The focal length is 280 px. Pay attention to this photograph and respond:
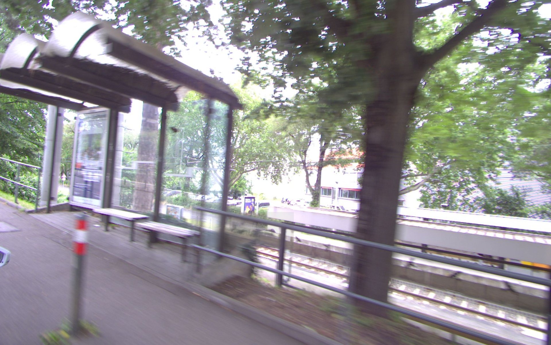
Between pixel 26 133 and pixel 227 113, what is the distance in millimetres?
13272

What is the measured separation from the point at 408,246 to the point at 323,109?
6199 millimetres

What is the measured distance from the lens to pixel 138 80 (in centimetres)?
426

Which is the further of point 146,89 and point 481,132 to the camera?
point 481,132

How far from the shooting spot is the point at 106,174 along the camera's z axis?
564 cm

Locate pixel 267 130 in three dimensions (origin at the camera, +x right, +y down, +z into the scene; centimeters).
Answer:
(-118, -576, 3399)

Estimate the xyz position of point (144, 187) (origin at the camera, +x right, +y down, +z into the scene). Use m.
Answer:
(-4.80, 0.24, 10.27)

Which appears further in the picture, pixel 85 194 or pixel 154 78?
pixel 85 194

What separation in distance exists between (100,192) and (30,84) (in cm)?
213

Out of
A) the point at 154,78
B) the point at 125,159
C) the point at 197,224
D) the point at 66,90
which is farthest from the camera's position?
the point at 197,224

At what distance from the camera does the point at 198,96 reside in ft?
11.6

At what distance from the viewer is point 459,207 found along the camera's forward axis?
3024cm

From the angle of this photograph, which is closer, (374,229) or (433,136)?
(374,229)

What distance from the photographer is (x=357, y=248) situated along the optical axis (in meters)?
17.8

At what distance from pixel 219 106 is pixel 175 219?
1180 cm

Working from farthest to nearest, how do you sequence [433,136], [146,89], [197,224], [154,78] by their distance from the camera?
[197,224] > [433,136] > [146,89] > [154,78]

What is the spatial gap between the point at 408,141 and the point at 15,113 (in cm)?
1616

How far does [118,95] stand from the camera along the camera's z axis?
4124 mm

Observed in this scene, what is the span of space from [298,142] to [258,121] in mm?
18916

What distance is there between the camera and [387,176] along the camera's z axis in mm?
3131

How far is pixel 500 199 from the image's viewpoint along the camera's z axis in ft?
88.0

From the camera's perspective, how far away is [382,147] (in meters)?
3.16

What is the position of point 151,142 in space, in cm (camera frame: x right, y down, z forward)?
(-449, -129, 1017)
